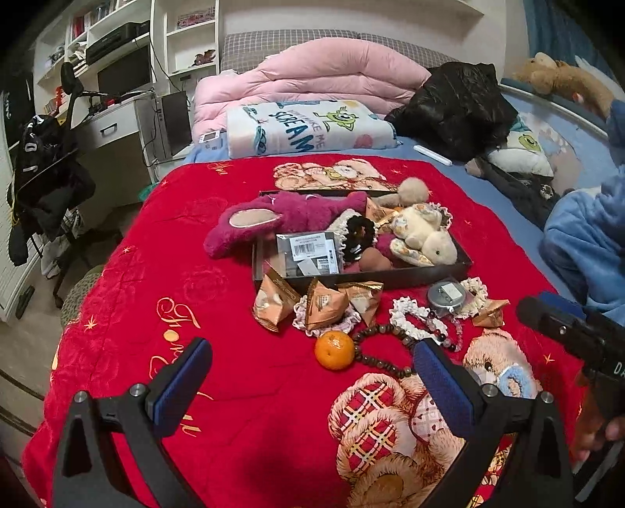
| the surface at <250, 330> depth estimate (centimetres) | 25.9 |
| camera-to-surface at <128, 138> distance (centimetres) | 83.1 |
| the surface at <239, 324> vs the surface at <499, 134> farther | surface at <499, 134> |
